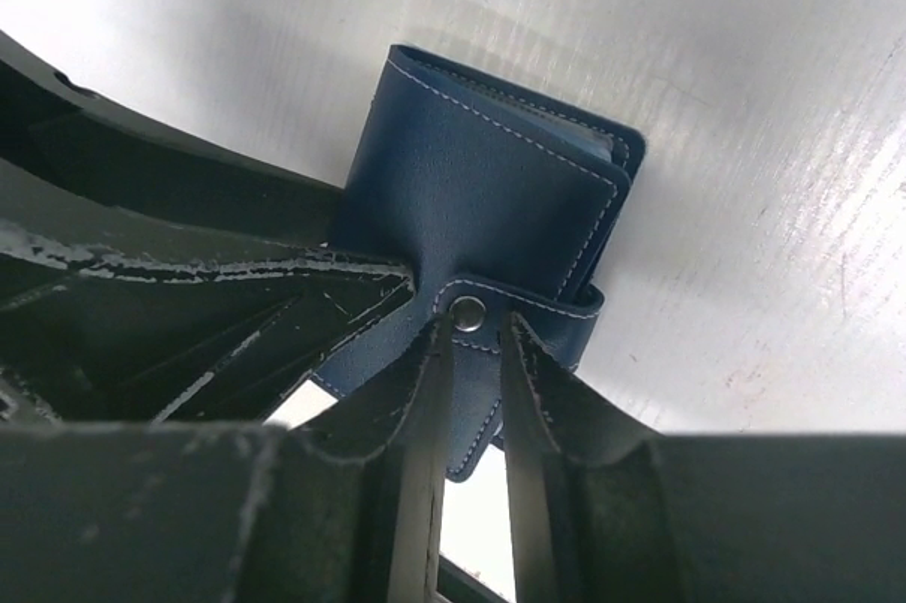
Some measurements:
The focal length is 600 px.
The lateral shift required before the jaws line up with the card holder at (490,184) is 0.5cm right.
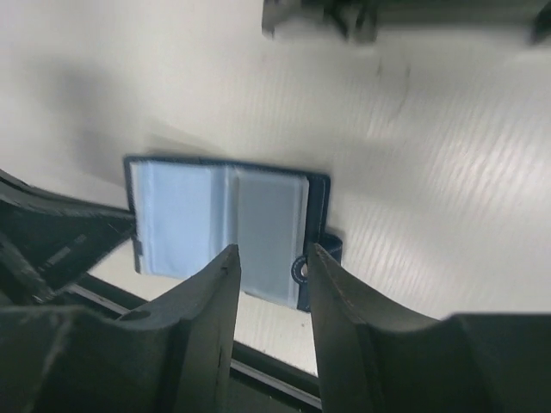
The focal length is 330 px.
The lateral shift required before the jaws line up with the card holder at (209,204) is 5.0cm left.
